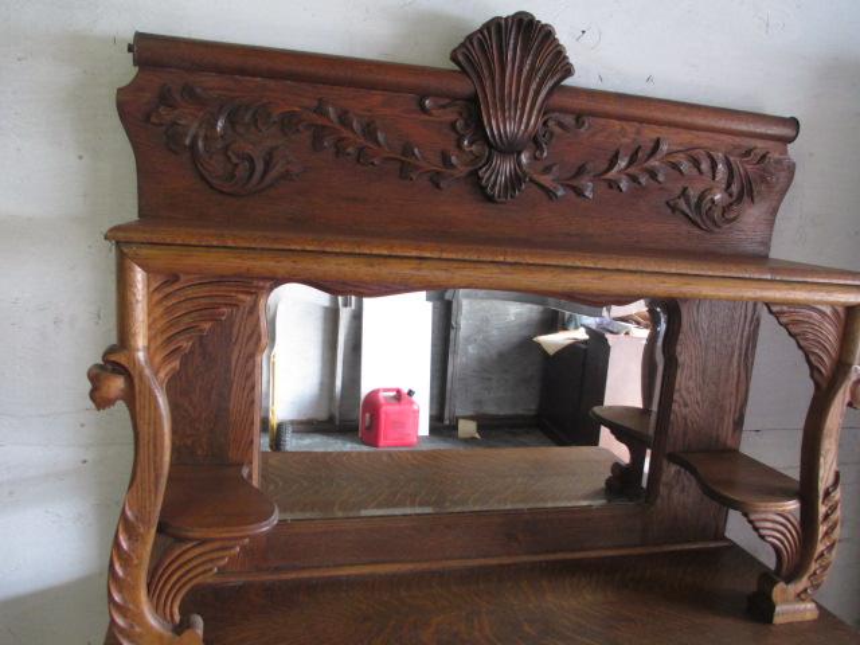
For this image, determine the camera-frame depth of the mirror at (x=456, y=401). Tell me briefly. Roughly 161 centimetres from the viewpoint.
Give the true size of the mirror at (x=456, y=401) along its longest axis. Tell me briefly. Roughly 69 centimetres.
